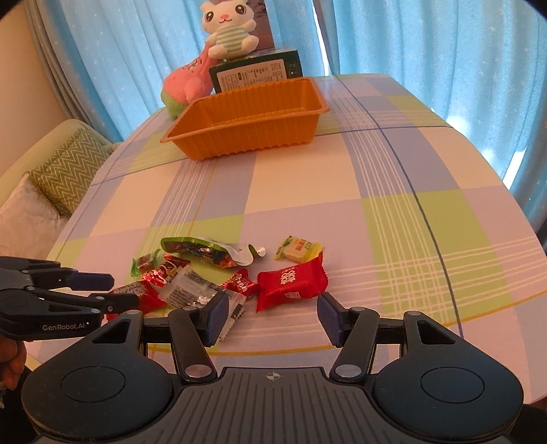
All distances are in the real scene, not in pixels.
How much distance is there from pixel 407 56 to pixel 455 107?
0.823ft

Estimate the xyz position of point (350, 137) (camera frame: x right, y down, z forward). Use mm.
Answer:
(131, -166, 393)

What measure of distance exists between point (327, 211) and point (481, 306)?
20.4 centimetres

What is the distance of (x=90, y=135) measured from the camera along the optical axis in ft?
3.22

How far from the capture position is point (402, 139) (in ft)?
1.20

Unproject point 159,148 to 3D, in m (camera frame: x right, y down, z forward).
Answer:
(-0.257, -0.200, 0.517)

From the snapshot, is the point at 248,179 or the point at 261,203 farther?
the point at 248,179

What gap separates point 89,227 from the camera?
385 millimetres

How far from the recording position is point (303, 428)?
0.04m

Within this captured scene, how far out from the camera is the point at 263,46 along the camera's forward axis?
1.733ft

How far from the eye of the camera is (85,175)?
95.9 cm

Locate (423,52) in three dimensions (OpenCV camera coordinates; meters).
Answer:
(0.476, -0.580, 0.543)

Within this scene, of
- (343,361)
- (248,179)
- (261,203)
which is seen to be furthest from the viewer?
(248,179)

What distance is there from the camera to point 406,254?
23.6 cm

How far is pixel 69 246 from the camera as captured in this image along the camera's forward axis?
0.37m

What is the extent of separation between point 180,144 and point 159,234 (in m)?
0.16

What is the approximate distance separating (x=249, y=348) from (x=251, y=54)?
1.953ft

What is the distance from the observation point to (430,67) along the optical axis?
56.8 cm

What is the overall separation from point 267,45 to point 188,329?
2.260ft

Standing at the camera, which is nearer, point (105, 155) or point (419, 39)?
point (419, 39)

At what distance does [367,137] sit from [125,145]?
0.61 m

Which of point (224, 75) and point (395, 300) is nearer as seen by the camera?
point (395, 300)

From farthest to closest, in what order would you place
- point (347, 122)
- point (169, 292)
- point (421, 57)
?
point (421, 57), point (347, 122), point (169, 292)
